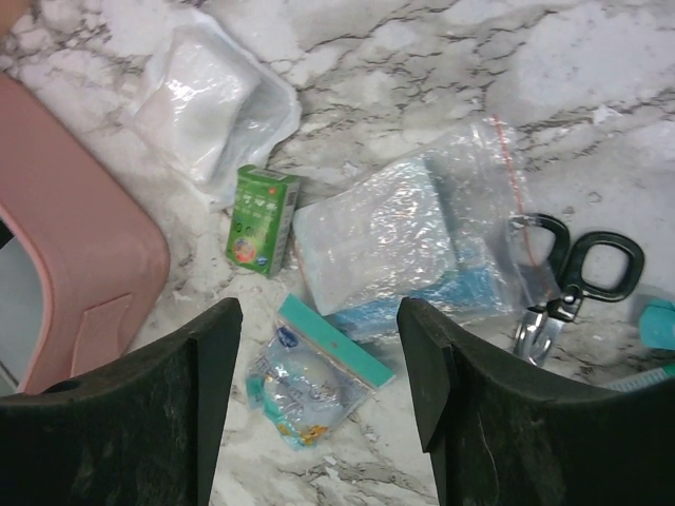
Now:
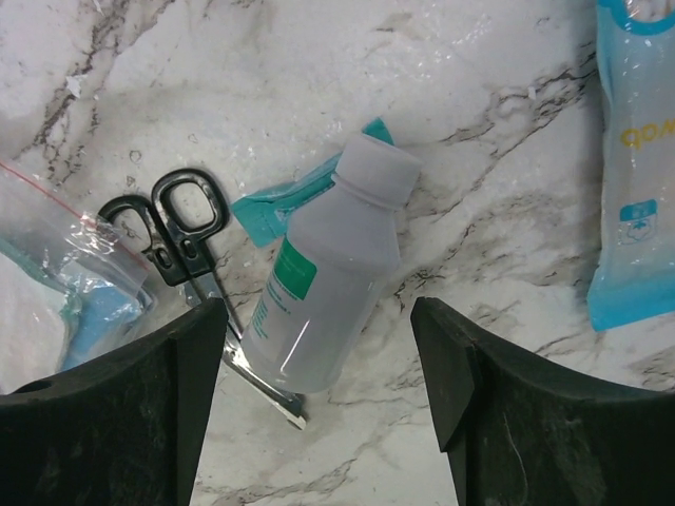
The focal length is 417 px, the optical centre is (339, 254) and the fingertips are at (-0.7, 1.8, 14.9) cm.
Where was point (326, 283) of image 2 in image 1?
out of view
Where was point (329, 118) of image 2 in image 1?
out of view
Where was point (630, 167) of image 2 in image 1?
out of view
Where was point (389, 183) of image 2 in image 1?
out of view
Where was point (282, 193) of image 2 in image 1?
out of view
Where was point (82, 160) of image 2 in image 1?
[545, 168]
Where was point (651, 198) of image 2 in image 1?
out of view
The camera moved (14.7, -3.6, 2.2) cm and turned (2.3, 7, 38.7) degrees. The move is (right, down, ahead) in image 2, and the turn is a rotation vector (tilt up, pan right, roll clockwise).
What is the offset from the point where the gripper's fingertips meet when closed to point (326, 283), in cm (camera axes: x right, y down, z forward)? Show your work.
In image 1: out of view, so can't triangulate
Depth by eye ~ 14.6 cm
Right of the camera = (x - centre x) * depth / focal length = (326 - 339) * 14.6 / 417 = -0.5 cm
Down from the camera = (y - centre y) * depth / focal length = (283 - 254) * 14.6 / 417 = 1.0 cm
From the fingertips = (right, down, depth) - fingertips = (-0.5, 1.0, 14.6) - (-0.7, 1.8, 14.9) = (0.2, -0.8, -0.3) cm
Between the fingers? yes
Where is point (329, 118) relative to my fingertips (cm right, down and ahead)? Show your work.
In image 1: out of view, so can't triangulate
Depth by eye ~ 17.1 cm
Right of the camera = (x - centre x) * depth / focal length = (329 - 339) * 17.1 / 417 = -0.4 cm
Down from the camera = (y - centre y) * depth / focal length = (118 - 254) * 17.1 / 417 = -5.6 cm
From the fingertips = (right, down, depth) - fingertips = (-0.4, -5.6, 17.1) - (-0.7, 1.8, 14.9) = (0.3, -7.4, 2.2) cm
Between the fingers? no
